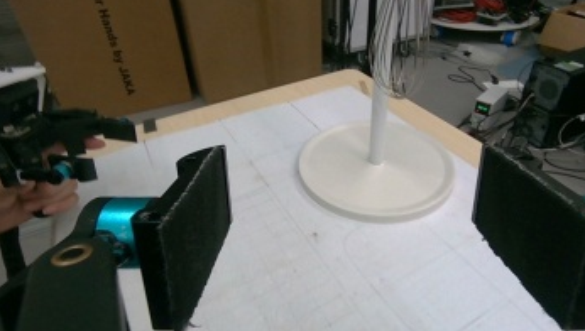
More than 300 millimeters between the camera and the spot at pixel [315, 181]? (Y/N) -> Y.
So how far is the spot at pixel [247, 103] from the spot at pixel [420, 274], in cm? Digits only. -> 46.4
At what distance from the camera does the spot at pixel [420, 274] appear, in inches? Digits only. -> 14.2
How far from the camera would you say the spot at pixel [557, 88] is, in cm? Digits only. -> 139.4
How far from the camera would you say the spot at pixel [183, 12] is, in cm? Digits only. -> 180.5
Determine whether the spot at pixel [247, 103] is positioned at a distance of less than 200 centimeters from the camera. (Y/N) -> Y.
